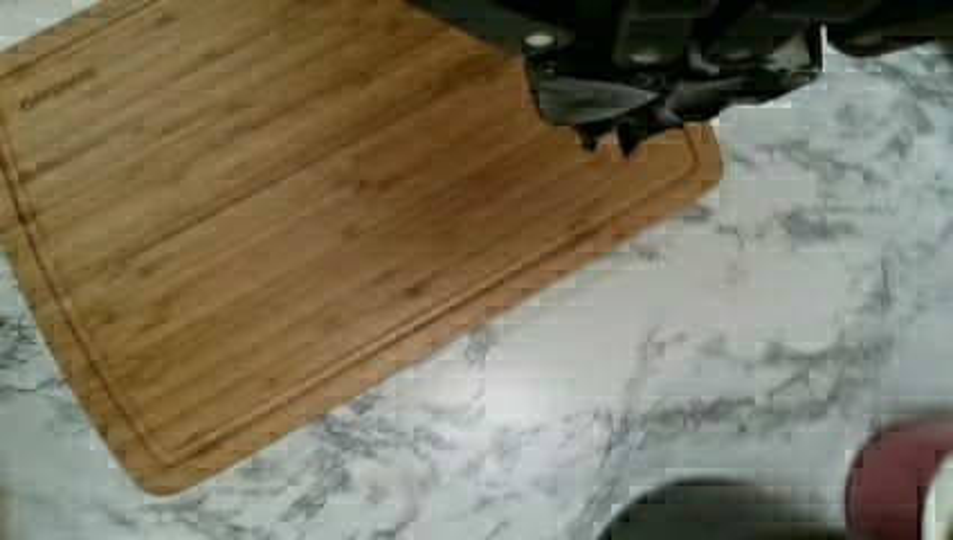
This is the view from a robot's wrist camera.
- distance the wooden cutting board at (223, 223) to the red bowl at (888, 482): 0.42 metres.
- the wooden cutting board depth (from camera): 0.42 metres.
